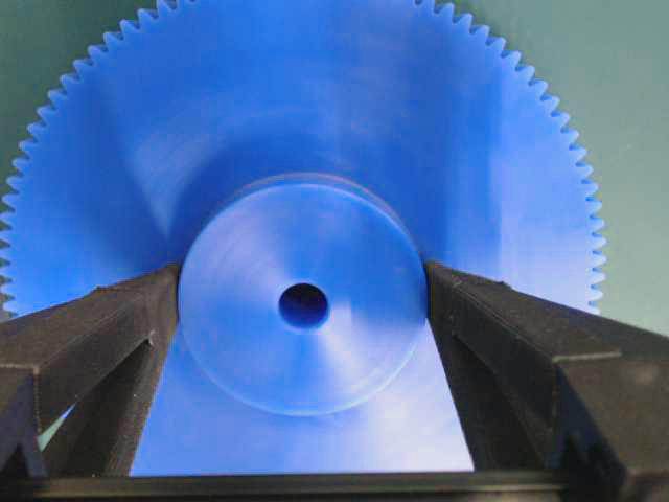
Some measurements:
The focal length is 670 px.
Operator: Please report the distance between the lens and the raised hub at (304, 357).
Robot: roughly 0.165m
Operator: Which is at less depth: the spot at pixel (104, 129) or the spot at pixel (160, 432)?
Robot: the spot at pixel (104, 129)
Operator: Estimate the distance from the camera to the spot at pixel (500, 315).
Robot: roughly 0.117m
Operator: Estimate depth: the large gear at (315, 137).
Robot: roughly 0.159m
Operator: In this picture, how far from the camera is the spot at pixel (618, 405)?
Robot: roughly 0.086m
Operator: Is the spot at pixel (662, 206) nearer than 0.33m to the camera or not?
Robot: yes
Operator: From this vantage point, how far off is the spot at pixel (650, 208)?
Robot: roughly 0.180m
